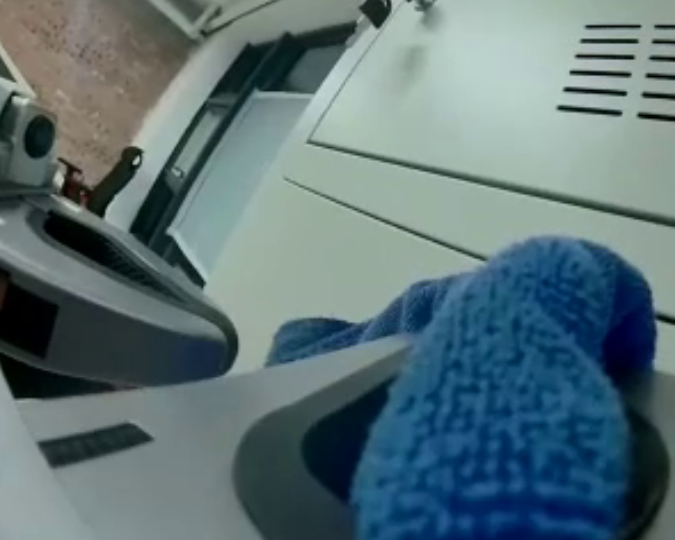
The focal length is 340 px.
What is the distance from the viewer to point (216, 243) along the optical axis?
7.142 ft

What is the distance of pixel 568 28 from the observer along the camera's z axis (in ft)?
0.381

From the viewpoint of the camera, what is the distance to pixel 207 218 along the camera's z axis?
2.394 m

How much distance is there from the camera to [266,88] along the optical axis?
2.591 m

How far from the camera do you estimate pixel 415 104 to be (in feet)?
0.590

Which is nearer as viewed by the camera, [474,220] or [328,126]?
[474,220]

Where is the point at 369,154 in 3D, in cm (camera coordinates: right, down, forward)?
(1.6, -6.6, 19.5)

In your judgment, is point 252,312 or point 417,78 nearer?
point 417,78

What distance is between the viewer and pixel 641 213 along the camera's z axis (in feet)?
0.281

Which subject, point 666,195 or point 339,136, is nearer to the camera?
point 666,195

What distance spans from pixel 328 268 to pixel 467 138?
0.098m

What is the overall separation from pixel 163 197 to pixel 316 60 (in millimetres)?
1908

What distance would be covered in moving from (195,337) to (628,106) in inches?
7.12

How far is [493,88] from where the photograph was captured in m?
0.143

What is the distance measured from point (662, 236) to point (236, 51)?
13.140 feet

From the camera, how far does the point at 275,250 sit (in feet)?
0.753

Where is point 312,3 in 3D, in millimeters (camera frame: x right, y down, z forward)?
(-297, -1744, 1964)

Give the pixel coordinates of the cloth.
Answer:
[502,433]
